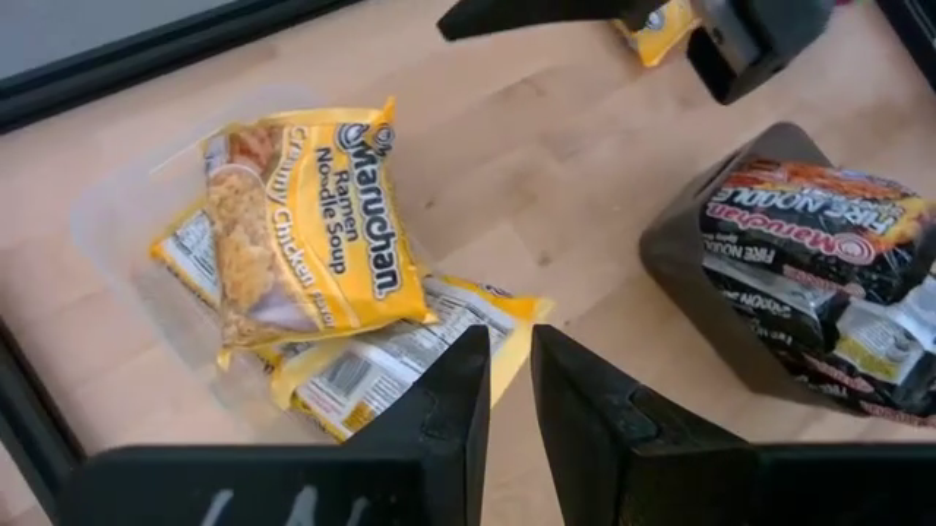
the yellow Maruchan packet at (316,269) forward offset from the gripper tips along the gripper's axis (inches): 5.4
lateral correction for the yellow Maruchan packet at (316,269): left
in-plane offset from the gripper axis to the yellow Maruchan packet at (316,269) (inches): left: 3.6, down: 1.2
